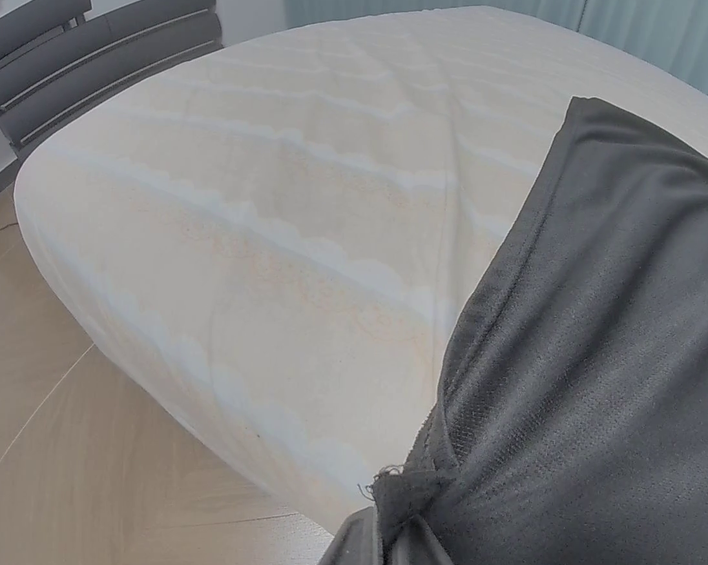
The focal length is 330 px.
**Find the depth of the spot at <171, 170>. Give it in cm. Format: JSON**
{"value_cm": 22.3}

**camera to the spot at <664, 431> distance pls
Give it in cm. Format: JSON**
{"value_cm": 8.5}

**dist the spot at <663, 289> to the spot at <152, 525>? Give it in cm. Format: JSON**
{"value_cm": 68.2}

**depth from camera for the spot at <663, 190>
Give it in cm. Format: JSON**
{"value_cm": 18.9}

**Say the depth of the spot at <310, 349>. Give it in cm. Format: JSON**
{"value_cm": 13.2}

